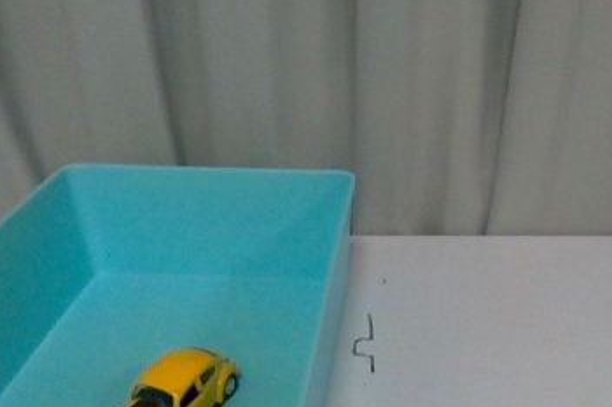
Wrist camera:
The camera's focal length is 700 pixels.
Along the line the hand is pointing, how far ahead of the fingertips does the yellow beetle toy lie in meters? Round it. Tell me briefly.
Approximately 0.23 m.
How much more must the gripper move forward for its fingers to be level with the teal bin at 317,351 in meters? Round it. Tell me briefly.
Roughly 0.22 m ahead of the tips.
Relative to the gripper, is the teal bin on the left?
Yes.
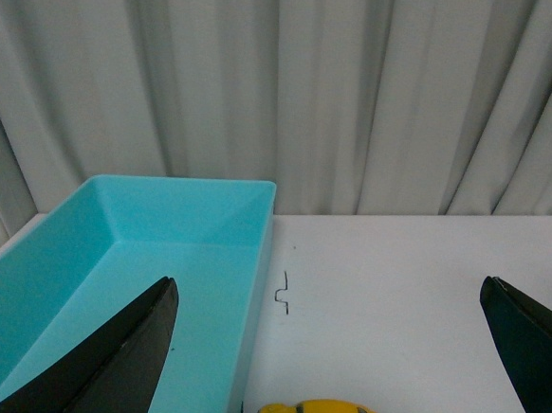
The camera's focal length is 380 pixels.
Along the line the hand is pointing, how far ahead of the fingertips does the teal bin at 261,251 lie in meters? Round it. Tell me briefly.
Approximately 0.22 m.
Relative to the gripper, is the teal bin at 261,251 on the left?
Yes.
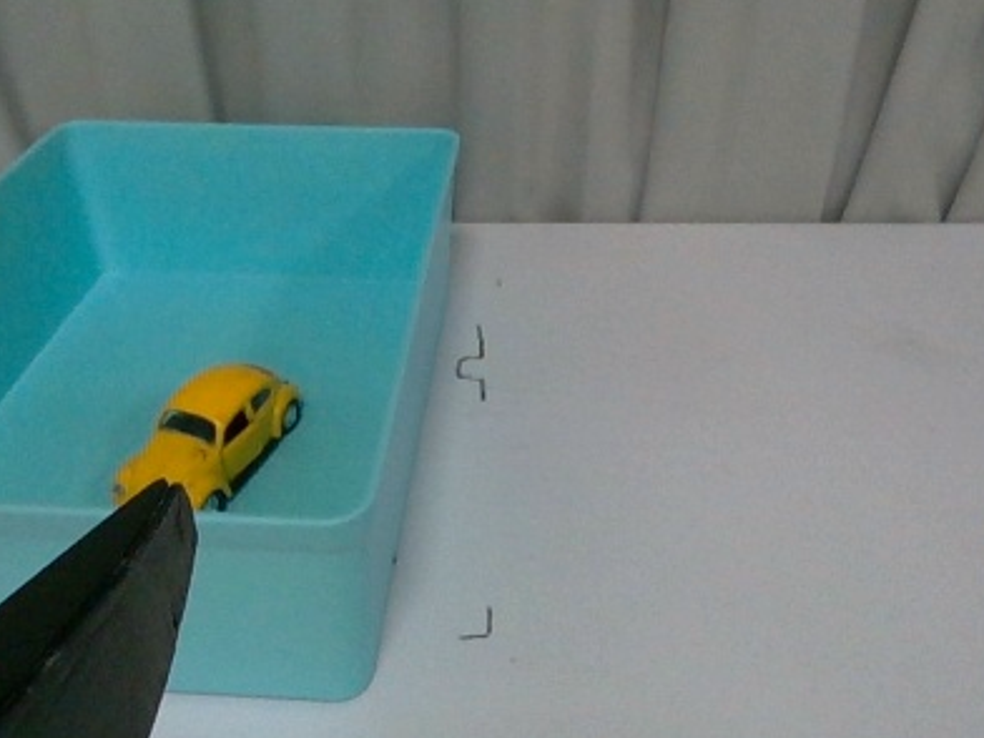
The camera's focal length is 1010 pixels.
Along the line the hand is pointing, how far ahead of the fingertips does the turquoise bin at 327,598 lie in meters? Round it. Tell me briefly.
Approximately 0.15 m.
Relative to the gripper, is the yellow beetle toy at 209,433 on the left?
Yes.
